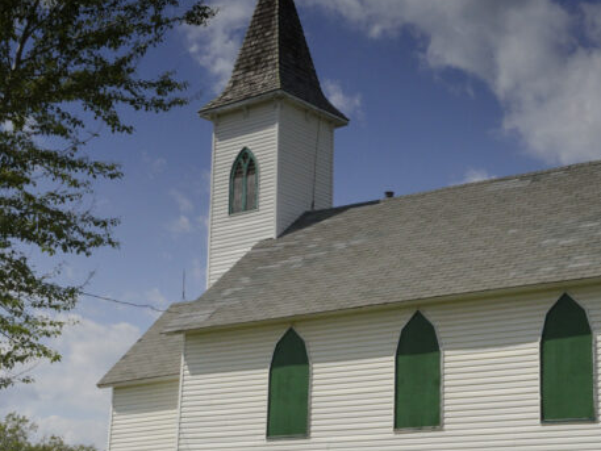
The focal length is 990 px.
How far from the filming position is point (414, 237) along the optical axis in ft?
78.5

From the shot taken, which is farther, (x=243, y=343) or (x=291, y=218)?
(x=291, y=218)

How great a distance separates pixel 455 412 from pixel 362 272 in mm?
4607

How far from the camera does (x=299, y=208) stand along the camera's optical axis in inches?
1193

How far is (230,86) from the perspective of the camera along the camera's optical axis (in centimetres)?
3202

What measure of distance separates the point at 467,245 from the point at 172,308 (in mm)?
9636

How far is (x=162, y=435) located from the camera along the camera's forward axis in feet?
92.1

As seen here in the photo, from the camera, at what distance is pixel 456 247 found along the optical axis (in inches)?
870

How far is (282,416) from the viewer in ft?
75.1

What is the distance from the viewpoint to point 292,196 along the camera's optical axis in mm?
30124

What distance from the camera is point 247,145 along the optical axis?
31.0 meters

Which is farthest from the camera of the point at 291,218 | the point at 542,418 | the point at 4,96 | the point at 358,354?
the point at 291,218

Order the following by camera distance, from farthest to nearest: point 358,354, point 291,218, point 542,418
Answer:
point 291,218 > point 358,354 > point 542,418

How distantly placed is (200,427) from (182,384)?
4.17 ft

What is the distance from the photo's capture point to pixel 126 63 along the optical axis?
14429 millimetres

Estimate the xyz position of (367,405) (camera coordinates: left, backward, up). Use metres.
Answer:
(-1.44, -21.29, -3.84)

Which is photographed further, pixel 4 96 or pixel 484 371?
pixel 484 371

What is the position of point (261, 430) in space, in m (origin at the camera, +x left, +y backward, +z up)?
(0.85, -23.32, -4.70)

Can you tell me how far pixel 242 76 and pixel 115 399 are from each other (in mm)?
10363

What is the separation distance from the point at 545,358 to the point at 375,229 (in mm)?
8028

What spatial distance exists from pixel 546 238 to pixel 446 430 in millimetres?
4469

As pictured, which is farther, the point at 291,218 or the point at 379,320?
the point at 291,218

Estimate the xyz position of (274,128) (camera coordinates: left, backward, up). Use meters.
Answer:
(0.73, -30.33, 2.91)
